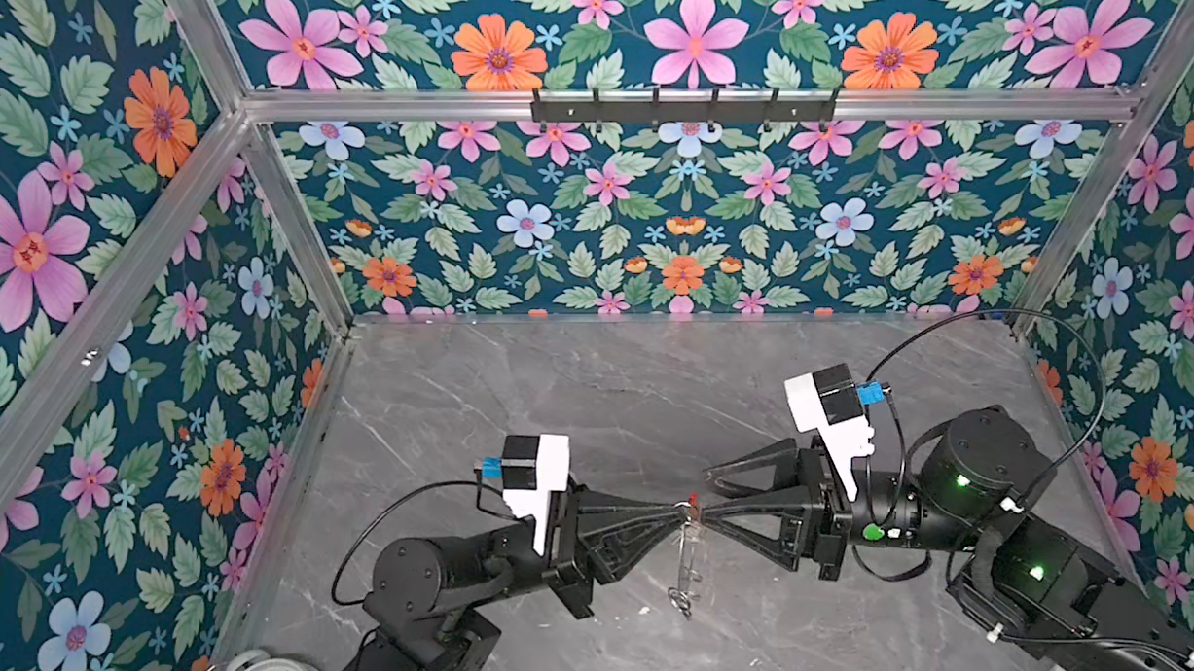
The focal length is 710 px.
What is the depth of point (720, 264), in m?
1.187
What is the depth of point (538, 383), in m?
1.144
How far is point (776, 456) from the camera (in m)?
0.551
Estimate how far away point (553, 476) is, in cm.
50.0
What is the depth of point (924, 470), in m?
0.502
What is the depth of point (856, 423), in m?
0.489
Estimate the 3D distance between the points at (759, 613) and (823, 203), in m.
0.618
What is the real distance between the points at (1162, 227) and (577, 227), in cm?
81.4
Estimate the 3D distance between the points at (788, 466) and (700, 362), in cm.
62.0
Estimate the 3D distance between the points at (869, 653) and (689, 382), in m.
0.477
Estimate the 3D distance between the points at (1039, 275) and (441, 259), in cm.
98.4
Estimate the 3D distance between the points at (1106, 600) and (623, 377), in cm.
77.8
